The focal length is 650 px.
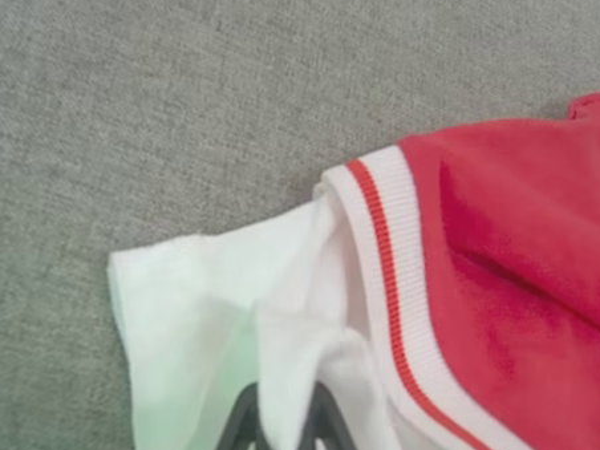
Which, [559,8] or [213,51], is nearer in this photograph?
[213,51]

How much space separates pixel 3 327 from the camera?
0.11 meters

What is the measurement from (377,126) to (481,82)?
0.05 meters

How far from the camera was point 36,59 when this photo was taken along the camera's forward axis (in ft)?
0.44

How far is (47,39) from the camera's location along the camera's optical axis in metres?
0.14

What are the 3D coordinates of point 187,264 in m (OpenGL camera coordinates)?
(-0.022, -0.008, -0.126)

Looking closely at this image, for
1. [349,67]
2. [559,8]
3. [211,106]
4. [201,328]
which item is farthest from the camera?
[559,8]

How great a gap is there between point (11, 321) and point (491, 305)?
0.350ft

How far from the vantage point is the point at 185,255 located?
0.415 feet

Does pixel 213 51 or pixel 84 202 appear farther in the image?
pixel 213 51

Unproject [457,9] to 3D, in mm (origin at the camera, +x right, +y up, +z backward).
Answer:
(48, 64, -211)

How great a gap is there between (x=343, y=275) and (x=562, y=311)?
0.07 metres

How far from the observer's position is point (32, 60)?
0.14 m

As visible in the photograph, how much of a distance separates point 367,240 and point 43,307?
0.210ft

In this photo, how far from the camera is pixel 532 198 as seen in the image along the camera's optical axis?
16.2 centimetres

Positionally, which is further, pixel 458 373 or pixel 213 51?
pixel 213 51

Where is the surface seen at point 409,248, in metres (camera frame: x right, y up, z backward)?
(0.023, -0.005, -0.139)

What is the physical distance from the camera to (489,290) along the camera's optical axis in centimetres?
15.9

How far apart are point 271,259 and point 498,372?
5.9 cm

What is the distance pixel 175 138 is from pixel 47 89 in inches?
1.05

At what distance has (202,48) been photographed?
6.15 inches

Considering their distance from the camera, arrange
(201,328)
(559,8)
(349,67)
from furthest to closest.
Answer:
(559,8) → (349,67) → (201,328)

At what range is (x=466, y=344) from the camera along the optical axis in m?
0.14
